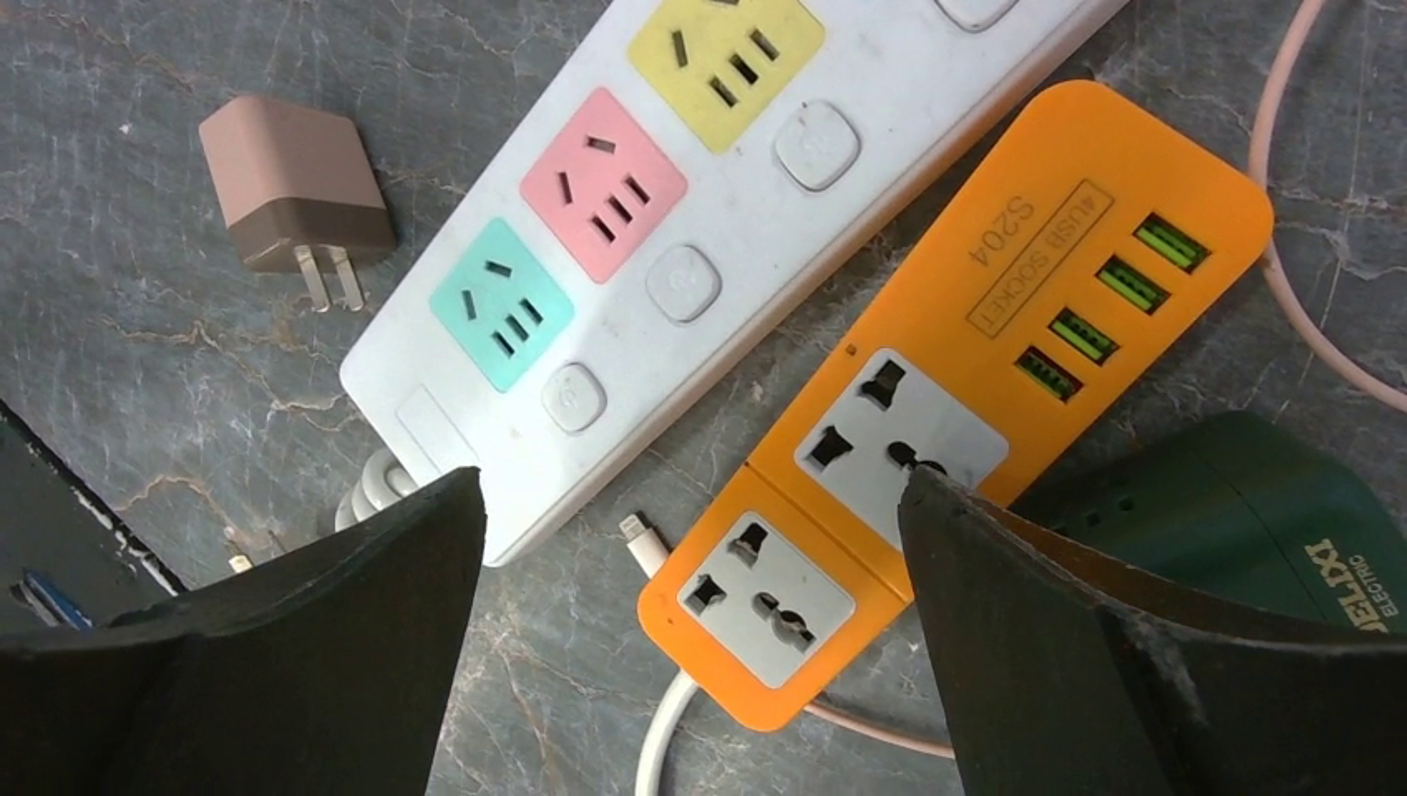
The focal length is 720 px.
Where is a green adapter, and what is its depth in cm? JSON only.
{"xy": [1228, 509], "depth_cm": 11.4}
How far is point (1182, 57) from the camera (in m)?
0.148
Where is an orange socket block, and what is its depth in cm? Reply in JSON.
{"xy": [1100, 228], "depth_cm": 13.4}
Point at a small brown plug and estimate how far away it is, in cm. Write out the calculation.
Position in the image: (286, 156)
Opposite edges: (230, 229), (372, 175)
Size in pixels = sqrt((372 - 230)^2 + (229 - 175)^2) = 152 px
True size ≈ 4.4 cm
Depth = focal length * true size / size in pixels = 720 * 4.4 / 152 = 20.8 cm
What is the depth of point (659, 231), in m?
0.167
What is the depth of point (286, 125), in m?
0.203
